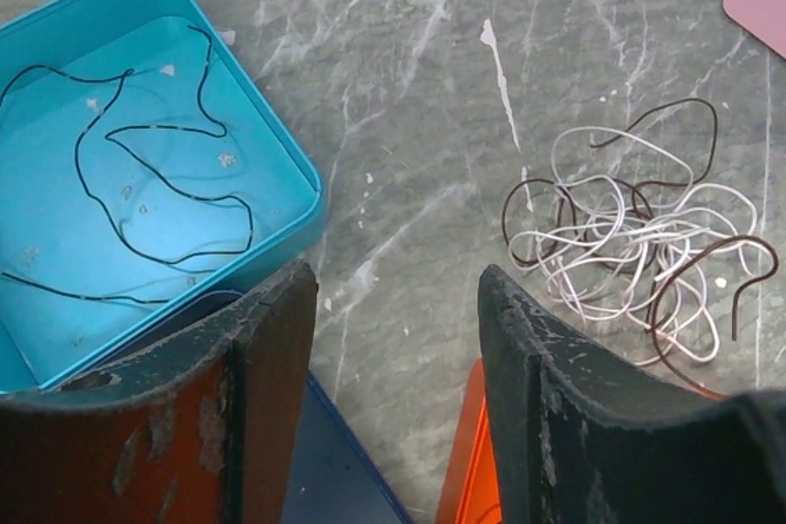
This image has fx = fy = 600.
**Question:** Lateral alignment with the orange tray at 472,456: which direction should the gripper move?
**Answer:** Right.

**Question:** is the blue tray at 17,212 on the left or right of the robot's hand in this shot?
**Answer:** Left.

**Question:** Direction in the image for moving the orange tray at 472,456 to the blue tray at 17,212? Answer up or down.
**Answer:** Up.

